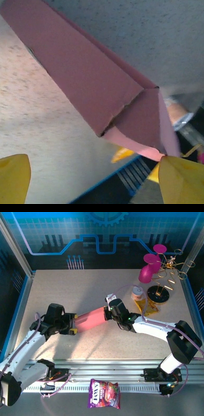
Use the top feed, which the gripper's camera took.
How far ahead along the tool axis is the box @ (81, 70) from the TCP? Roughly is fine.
3 cm ahead.
